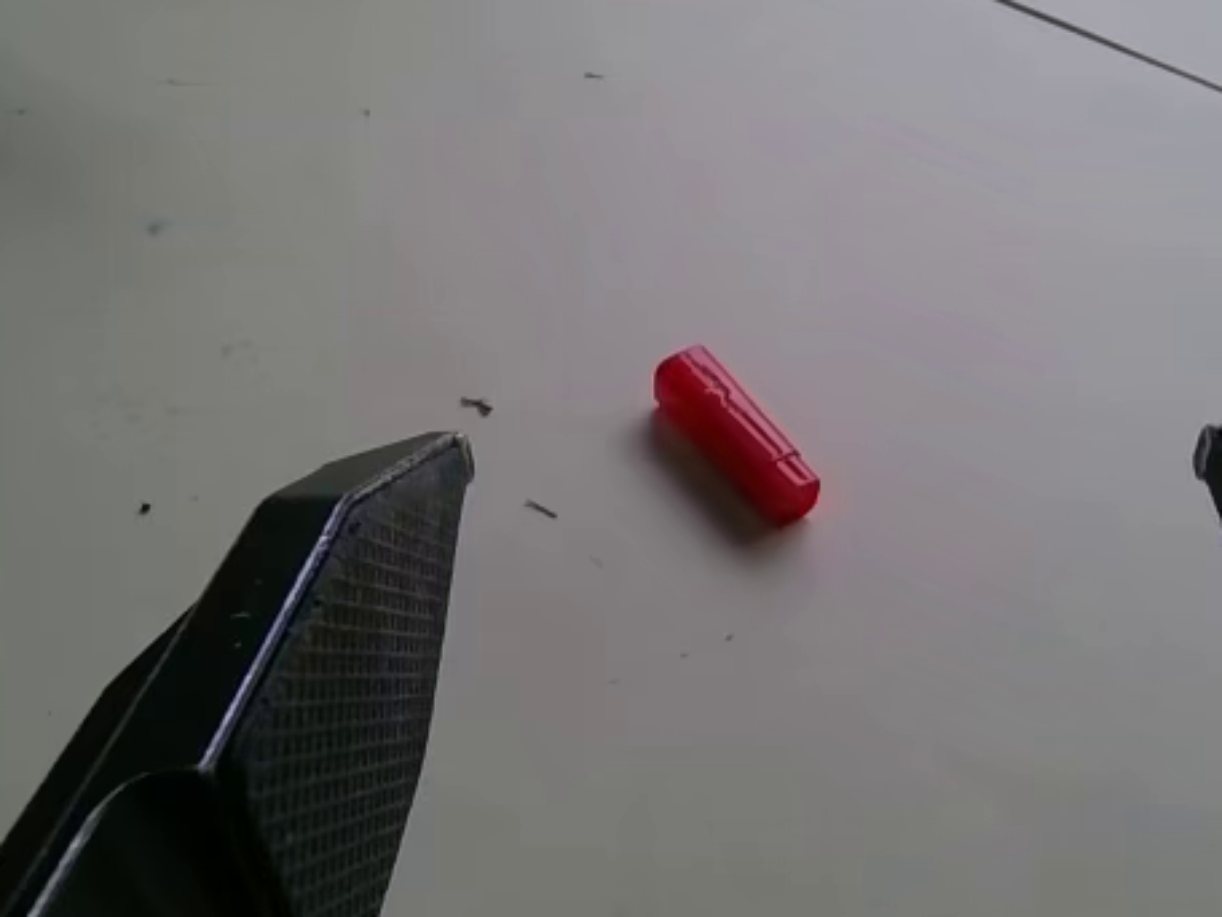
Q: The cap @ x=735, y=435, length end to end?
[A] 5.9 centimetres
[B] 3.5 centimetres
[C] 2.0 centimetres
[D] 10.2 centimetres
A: B
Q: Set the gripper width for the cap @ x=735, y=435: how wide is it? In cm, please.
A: 1.2 centimetres
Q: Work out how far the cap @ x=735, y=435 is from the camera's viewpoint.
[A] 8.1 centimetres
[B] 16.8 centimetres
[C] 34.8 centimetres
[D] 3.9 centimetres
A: B
